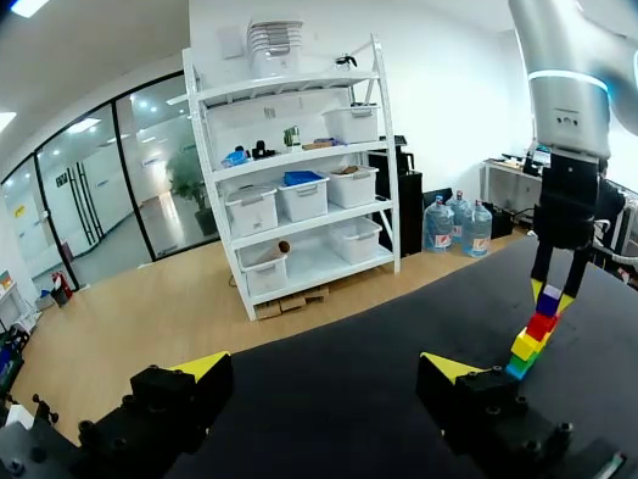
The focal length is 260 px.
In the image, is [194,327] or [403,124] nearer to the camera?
[194,327]

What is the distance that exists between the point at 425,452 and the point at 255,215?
1.34 meters

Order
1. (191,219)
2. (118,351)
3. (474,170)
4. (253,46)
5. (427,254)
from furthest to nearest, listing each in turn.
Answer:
(191,219), (474,170), (427,254), (118,351), (253,46)

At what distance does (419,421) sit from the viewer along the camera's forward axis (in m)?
0.26

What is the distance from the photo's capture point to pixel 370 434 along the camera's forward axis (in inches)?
9.96

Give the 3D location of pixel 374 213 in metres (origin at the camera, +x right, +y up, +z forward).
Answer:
(0.425, 0.201, 1.944)

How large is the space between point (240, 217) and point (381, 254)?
3.311ft

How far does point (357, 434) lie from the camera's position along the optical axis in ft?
0.84

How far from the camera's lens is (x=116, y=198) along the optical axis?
2343 millimetres

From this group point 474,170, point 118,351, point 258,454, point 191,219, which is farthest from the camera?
point 191,219

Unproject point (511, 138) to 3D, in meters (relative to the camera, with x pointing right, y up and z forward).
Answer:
(2.456, 1.377, 2.427)

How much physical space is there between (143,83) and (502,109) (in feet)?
13.56

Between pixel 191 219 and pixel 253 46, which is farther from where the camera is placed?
pixel 191 219

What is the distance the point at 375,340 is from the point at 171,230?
299.3cm

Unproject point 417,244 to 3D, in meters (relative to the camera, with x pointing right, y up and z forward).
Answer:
(0.809, -0.031, 2.015)

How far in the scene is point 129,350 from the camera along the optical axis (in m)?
1.32

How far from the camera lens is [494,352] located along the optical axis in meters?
0.32

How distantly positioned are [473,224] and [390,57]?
1.63 metres

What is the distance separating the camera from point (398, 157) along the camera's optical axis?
1839 millimetres

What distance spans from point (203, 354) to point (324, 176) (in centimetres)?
133.3

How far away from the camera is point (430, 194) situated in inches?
88.58

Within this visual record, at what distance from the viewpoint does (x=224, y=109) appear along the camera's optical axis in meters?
1.52

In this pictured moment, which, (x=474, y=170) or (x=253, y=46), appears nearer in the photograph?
(x=253, y=46)
